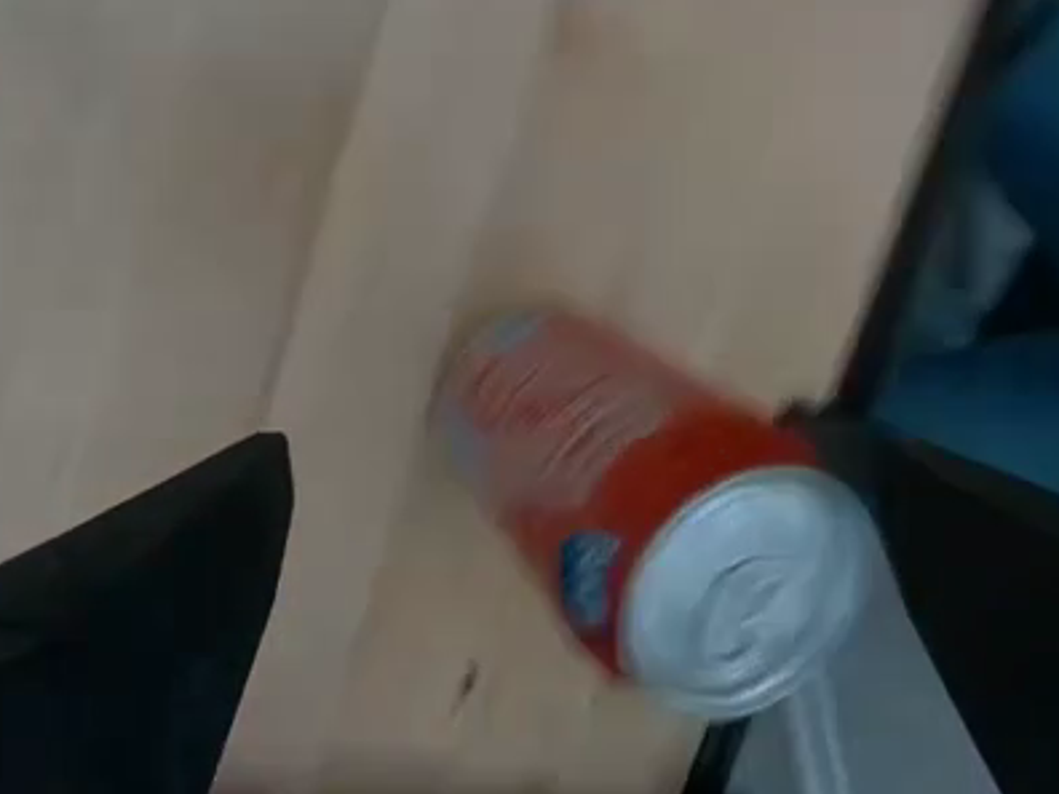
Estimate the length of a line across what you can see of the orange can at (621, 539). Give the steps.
Actual size ≈ 6.0 cm
Edges: (570, 630), (707, 391)
Size in pixels = √((707 − 570)² + (630 − 391)²) = 275 px
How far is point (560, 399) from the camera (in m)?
0.208
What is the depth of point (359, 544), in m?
0.278
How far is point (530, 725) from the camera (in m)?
0.321
